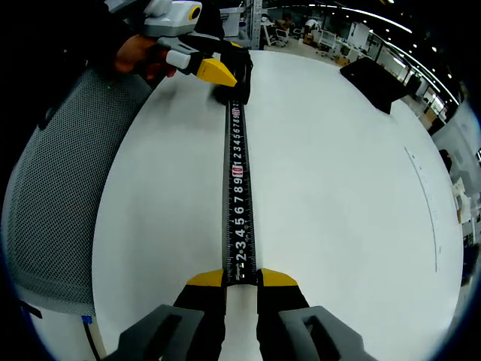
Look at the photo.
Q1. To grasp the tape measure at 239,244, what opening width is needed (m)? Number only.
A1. 0.024

